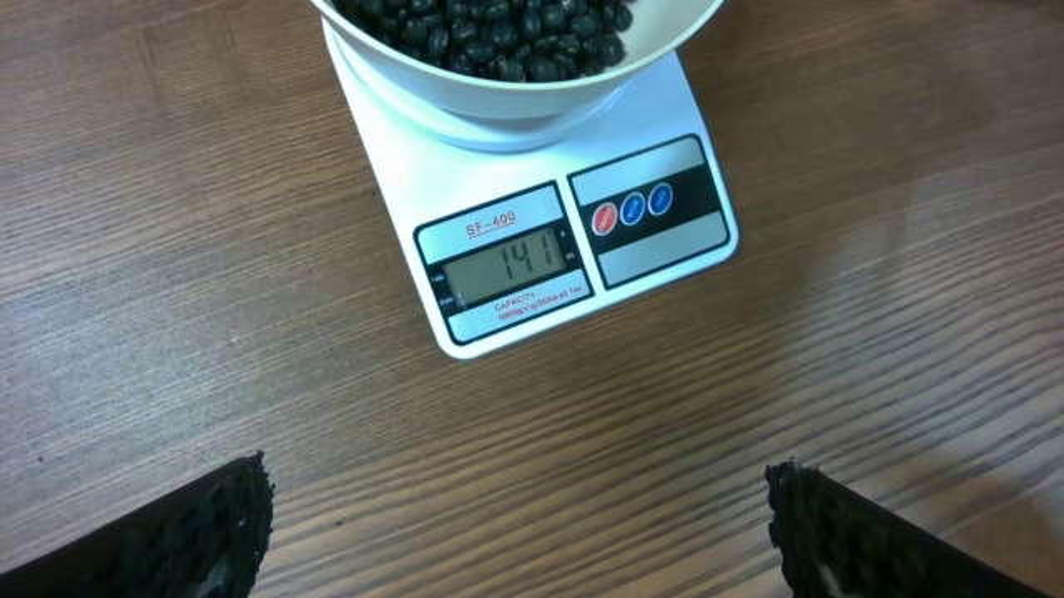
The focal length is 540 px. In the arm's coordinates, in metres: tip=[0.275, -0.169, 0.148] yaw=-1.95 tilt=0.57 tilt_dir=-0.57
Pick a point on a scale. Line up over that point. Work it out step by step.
Scale: pixel (559, 210)
Spot straight below the gripper: (489, 405)
Gap right in the image: about 0.029 m
Gap up in the image: about 0.089 m
Image right, in the arm's axes = (cos(yaw), sin(yaw)) = (cos(-1.95), sin(-1.95)) = (-0.370, -0.929)
Image up, in the arm's axes = (-sin(yaw), cos(yaw)) = (0.929, -0.370)
Move = gap right * image right + gap up * image up = 0.029 * (-0.370, -0.929) + 0.089 * (0.929, -0.370) = (0.072, -0.060) m
Goal = tip + move = (0.275, -0.169) + (0.072, -0.060) = (0.347, -0.229) m
Distance to move = sqrt(0.072^2 + (-0.060)^2) = 0.094 m
Already lined up (within 0.02 m)? 0.094 >= 0.02, so no
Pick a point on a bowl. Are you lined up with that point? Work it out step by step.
Bowl: pixel (482, 98)
Spot straight below the gripper: (489, 405)
Gap right in the image: about -0.007 m
Gap up in the image: about 0.107 m
Image right, in the arm's axes = (cos(yaw), sin(yaw)) = (cos(-1.95), sin(-1.95)) = (-0.370, -0.929)
Image up, in the arm's axes = (-sin(yaw), cos(yaw)) = (0.929, -0.370)
Move = gap right * image right + gap up * image up = -0.007 * (-0.370, -0.929) + 0.107 * (0.929, -0.370) = (0.102, -0.033) m
Goal = tip + move = (0.275, -0.169) + (0.102, -0.033) = (0.377, -0.202) m
Distance to move = sqrt(0.102^2 + (-0.033)^2) = 0.107 m
Lined up (within 0.02 m)? 0.107 >= 0.02, so no
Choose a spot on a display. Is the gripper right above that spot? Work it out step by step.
Display: pixel (492, 271)
Spot straight below the gripper: (489, 405)
Gap right in the image: about 0.000 m
Gap up in the image: about 0.060 m
Image right, in the arm's axes = (cos(yaw), sin(yaw)) = (cos(-1.95), sin(-1.95)) = (-0.370, -0.929)
Image up, in the arm's axes = (-sin(yaw), cos(yaw)) = (0.929, -0.370)
Move = gap right * image right + gap up * image up = 0.000 * (-0.370, -0.929) + 0.060 * (0.929, -0.370) = (0.056, -0.022) m
Goal = tip + move = (0.275, -0.169) + (0.056, -0.022) = (0.331, -0.191) m
Distance to move = sqrt(0.056^2 + (-0.022)^2) = 0.060 m
Lined up (within 0.02 m)? 0.060 >= 0.02, so no
